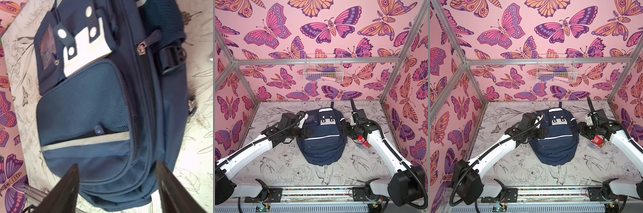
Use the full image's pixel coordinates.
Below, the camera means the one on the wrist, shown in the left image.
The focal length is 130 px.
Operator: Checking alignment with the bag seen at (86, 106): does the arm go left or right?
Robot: It's left for the bag seen at (86, 106).
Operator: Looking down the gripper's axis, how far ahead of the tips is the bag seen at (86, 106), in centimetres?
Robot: Close to 11.5 cm.
